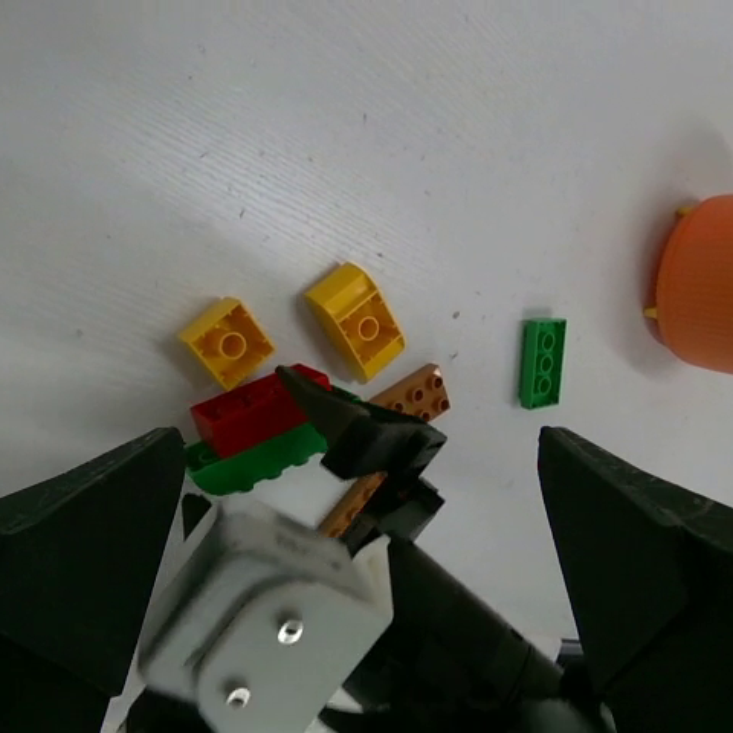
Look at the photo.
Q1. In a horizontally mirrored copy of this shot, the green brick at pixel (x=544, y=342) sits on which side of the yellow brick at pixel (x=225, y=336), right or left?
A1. left

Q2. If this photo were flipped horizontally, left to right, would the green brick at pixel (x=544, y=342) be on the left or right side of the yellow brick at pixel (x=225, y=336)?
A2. left

